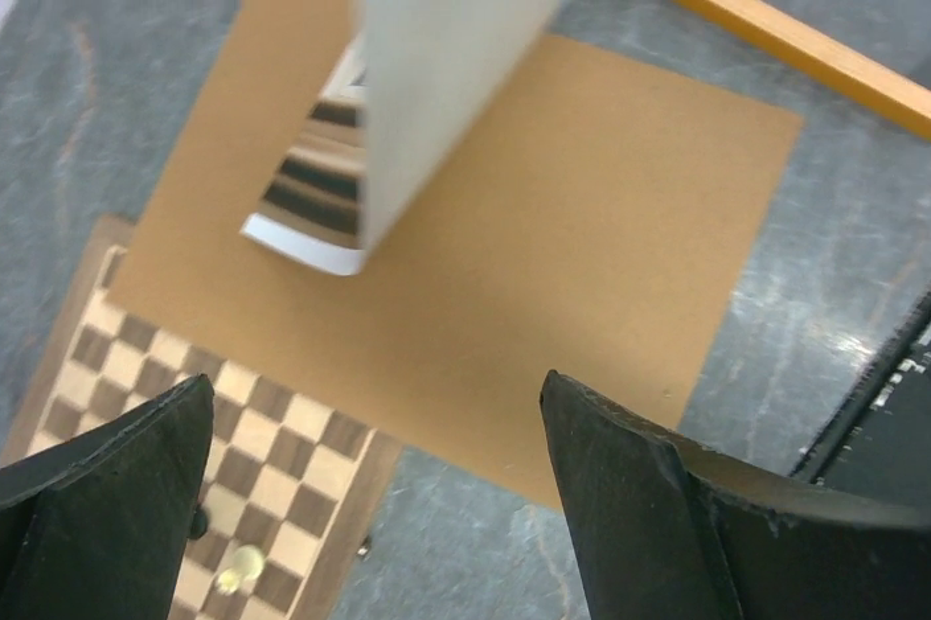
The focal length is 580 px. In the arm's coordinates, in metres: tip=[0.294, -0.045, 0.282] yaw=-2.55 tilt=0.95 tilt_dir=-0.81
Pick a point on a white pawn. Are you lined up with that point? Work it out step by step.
White pawn: pixel (246, 569)
Spot straight below the gripper: (466, 364)
Offset right in the picture ≈ -0.153 m
Offset up in the picture ≈ -0.143 m
Picture right, in the arm's axes = (cos(yaw), sin(yaw)) = (cos(-2.55), sin(-2.55)) = (-0.830, -0.558)
Picture up, in the arm's axes = (-sin(yaw), cos(yaw)) = (0.558, -0.830)
Move = offset right × picture right + offset up × picture up = -0.153 × (-0.830, -0.558) + (-0.143) × (0.558, -0.830) = (0.047, 0.204) m
Goal = tip + move = (0.294, -0.045) + (0.047, 0.204) = (0.341, 0.159) m
Length of the move = √(0.047² + 0.204²) = 0.209 m
Lined up (within 0.02 m)? 0.209 ≥ 0.02, so no
